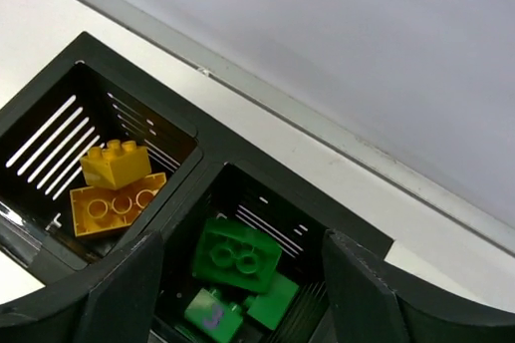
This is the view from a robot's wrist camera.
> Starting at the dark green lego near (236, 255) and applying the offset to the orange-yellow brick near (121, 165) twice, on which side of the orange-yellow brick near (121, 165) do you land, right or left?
left
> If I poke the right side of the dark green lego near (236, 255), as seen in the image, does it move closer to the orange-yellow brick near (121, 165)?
yes
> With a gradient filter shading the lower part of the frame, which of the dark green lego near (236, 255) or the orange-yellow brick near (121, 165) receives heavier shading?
the dark green lego
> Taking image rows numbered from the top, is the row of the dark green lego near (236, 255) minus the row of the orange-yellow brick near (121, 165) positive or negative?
positive
